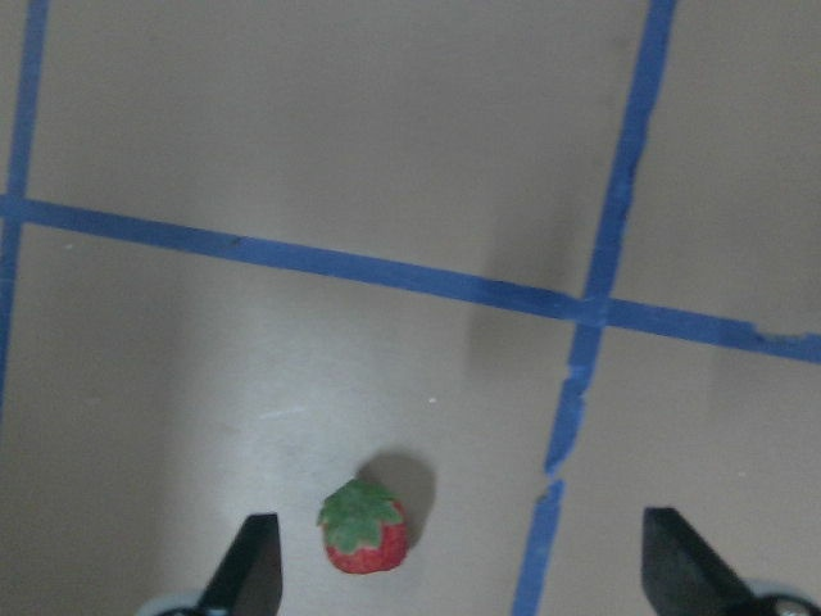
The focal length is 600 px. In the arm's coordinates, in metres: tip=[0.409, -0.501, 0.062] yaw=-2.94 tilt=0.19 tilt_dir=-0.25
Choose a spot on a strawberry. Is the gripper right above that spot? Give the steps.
Strawberry: pixel (361, 520)
Going straight down, the gripper lands at: (476, 458)
Offset right in the image: about -0.038 m
Offset up in the image: about -0.016 m
Image right, in the arm's axes = (cos(yaw), sin(yaw)) = (cos(-2.94), sin(-2.94)) = (-0.980, -0.200)
Image up, in the arm's axes = (-sin(yaw), cos(yaw)) = (0.200, -0.980)
Move = offset right * image right + offset up * image up = -0.038 * (-0.980, -0.200) + (-0.016) * (0.200, -0.980) = (0.034, 0.023) m
Target = tip + move = (0.409, -0.501) + (0.034, 0.023) = (0.443, -0.478) m
Length of the move = sqrt(0.034^2 + 0.023^2) = 0.041 m
Lined up (within 0.02 m)? 0.041 >= 0.02, so no
